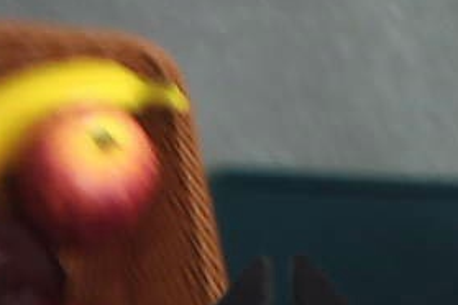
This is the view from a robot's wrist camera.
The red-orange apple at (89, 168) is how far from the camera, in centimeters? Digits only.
36.5
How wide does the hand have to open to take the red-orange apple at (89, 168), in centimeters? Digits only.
6.9
